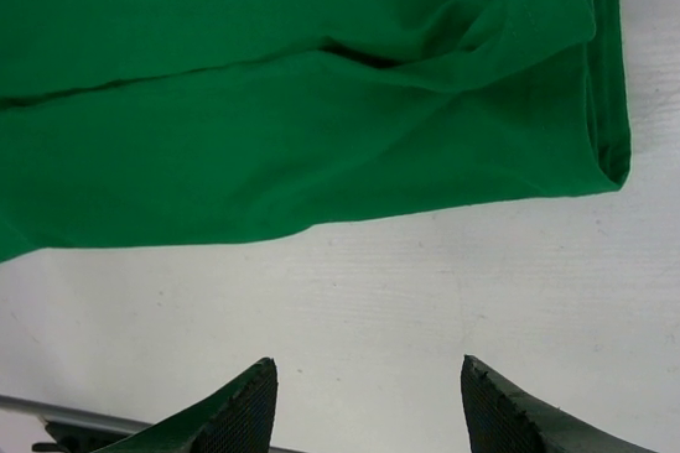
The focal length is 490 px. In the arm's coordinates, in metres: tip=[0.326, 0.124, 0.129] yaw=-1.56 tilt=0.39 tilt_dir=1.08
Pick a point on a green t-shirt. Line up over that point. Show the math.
Green t-shirt: pixel (139, 115)
Going straight down, the gripper lands at: (454, 186)
Gap right in the image ≈ -0.178 m
Gap up in the image ≈ 0.015 m
Image right, in the arm's axes = (cos(yaw), sin(yaw)) = (cos(-1.56), sin(-1.56)) = (0.011, -1.000)
Image up, in the arm's axes = (-sin(yaw), cos(yaw)) = (1.000, 0.011)
Move = gap right × image right + gap up × image up = -0.178 × (0.011, -1.000) + 0.015 × (1.000, 0.011) = (0.013, 0.178) m
Goal = tip + move = (0.326, 0.124) + (0.013, 0.178) = (0.339, 0.302) m
Length of the move = √(0.013² + 0.178²) = 0.178 m
Already lined up (within 0.02 m)? 0.178 ≥ 0.02, so no
